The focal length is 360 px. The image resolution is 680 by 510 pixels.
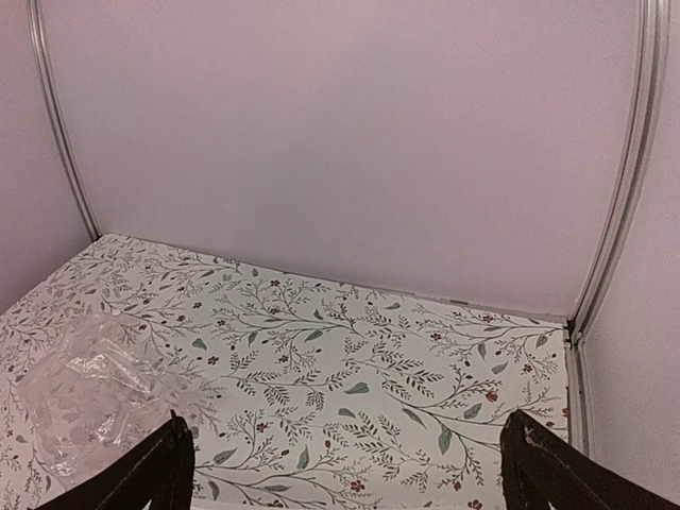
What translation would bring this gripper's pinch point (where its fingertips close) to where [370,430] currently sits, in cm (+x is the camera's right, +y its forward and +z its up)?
(3.2, 29.6, -15.6)

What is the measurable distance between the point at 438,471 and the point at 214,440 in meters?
0.264

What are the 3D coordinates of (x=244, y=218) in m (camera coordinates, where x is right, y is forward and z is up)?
(-0.181, 0.660, 0.064)

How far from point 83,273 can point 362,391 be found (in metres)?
0.709

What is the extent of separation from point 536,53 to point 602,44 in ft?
0.301

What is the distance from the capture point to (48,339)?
0.527m

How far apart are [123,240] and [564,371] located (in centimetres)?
98.8

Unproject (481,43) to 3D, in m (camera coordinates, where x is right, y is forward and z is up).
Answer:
(0.172, 0.369, 0.256)

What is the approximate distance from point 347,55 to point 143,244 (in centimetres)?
66.0

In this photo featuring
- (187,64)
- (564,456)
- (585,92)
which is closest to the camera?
(564,456)

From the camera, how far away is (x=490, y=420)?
1.249ft

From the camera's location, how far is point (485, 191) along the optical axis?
0.473 meters

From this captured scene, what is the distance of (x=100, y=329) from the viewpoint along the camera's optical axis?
21.65 inches

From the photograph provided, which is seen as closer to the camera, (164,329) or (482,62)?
(482,62)

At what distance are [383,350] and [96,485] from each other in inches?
18.25

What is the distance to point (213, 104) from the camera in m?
0.551

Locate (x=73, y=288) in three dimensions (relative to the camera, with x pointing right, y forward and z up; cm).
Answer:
(-60.7, 66.5, -8.1)

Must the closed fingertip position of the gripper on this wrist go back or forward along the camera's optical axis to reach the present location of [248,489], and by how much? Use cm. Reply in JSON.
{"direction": "forward", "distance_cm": 23.6}

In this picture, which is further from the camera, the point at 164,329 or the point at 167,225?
the point at 167,225

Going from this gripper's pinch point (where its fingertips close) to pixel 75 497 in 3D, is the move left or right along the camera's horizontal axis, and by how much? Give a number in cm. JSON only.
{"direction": "left", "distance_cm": 5.6}

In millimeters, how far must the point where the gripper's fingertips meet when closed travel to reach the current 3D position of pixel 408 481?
312

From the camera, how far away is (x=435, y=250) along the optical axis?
1.811 ft

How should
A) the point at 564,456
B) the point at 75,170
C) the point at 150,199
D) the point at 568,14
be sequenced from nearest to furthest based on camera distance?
the point at 564,456, the point at 568,14, the point at 150,199, the point at 75,170

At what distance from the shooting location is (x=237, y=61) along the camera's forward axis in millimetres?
493

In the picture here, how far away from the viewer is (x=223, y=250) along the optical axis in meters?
0.730

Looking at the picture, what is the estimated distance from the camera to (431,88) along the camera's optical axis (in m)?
0.425
